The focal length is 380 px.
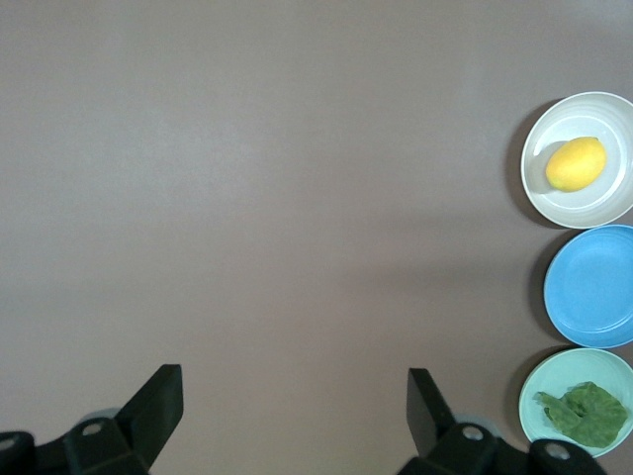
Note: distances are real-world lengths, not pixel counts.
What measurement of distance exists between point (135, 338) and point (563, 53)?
0.79m

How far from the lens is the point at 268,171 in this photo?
578mm

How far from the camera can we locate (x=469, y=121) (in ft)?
1.88

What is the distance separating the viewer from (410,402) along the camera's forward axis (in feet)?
0.48

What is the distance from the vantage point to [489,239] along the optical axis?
0.60 m

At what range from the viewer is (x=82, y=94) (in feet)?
1.83

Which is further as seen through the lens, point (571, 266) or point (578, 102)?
point (571, 266)

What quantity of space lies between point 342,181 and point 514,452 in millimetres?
501

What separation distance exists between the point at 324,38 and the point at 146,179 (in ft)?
1.10

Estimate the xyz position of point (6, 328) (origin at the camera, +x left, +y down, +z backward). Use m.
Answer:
(0.500, 0.138, -0.607)

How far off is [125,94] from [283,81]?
233mm

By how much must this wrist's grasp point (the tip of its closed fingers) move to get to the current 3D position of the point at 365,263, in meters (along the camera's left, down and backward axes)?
(-0.082, -0.028, -0.436)

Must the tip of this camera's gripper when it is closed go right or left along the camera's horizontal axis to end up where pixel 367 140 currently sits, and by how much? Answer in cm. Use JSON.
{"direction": "right", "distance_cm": 8.2}

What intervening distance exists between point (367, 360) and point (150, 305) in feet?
1.18

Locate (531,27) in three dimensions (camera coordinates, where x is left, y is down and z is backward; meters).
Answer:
(-0.310, -0.313, -0.555)

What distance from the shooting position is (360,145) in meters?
0.57

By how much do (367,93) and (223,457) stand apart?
63.6 centimetres

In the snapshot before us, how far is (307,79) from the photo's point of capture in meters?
0.56

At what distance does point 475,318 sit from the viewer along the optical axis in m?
0.62

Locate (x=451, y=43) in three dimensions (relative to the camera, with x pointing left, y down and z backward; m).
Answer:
(-0.193, -0.290, -0.556)

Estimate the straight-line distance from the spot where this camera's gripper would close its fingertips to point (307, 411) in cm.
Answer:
52.0

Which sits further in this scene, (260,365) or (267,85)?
(260,365)

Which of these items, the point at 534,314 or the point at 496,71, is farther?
the point at 534,314

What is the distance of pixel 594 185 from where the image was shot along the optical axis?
0.57 meters

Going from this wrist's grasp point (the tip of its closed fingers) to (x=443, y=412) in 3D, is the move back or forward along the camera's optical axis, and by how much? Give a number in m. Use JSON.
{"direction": "back", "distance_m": 0.048}
